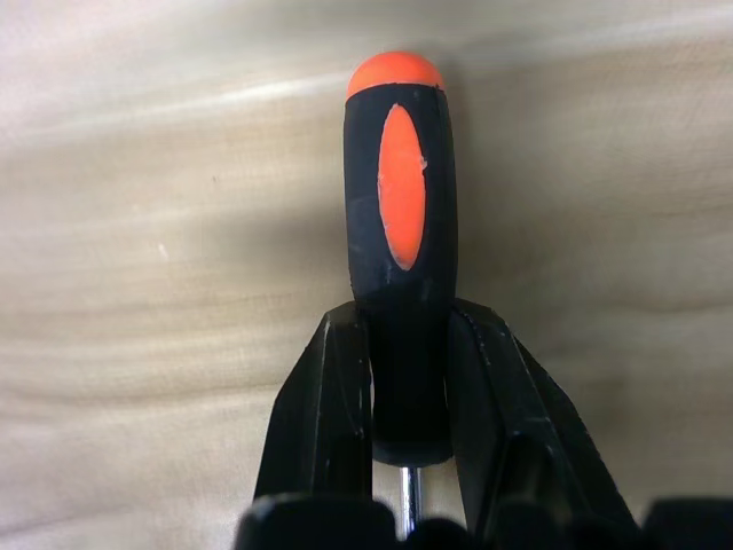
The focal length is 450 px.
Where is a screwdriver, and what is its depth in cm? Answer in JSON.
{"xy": [401, 241], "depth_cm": 8.6}
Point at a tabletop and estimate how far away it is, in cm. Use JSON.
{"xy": [139, 229], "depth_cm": 12.2}
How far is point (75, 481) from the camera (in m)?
0.126
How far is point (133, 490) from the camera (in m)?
0.125
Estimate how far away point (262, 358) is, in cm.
11.9
